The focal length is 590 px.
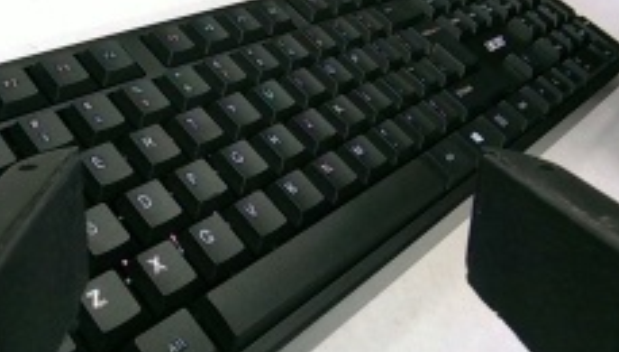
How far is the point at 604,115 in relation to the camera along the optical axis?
36.5 centimetres

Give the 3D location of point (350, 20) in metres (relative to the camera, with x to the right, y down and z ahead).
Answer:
(0.018, -0.073, 0.274)

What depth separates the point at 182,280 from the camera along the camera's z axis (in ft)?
0.511

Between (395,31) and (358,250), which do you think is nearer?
(358,250)

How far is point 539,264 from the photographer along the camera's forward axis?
88mm

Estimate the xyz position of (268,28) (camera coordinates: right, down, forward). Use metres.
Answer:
(-0.017, -0.063, 0.246)

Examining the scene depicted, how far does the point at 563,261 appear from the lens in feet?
0.275

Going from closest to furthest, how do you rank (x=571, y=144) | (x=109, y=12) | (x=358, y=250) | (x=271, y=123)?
(x=358, y=250)
(x=271, y=123)
(x=109, y=12)
(x=571, y=144)

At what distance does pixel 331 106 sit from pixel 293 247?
0.068m

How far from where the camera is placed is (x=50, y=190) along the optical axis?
79 mm

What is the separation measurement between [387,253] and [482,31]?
0.180m

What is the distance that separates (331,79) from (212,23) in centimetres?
5.3

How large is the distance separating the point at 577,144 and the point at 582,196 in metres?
0.261

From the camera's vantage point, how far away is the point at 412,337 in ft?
0.659

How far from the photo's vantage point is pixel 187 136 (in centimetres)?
18.7

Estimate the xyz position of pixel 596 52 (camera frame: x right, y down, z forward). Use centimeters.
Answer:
(16.9, -7.4, 37.0)

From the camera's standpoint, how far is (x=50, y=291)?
0.261 ft

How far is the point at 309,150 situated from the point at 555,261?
0.428 feet

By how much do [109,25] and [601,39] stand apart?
304mm

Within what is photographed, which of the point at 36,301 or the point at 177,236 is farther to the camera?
the point at 177,236

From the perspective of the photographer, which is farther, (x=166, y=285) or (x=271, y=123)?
(x=271, y=123)

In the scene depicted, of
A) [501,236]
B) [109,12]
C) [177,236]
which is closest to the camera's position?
[501,236]

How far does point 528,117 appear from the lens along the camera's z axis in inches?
11.24
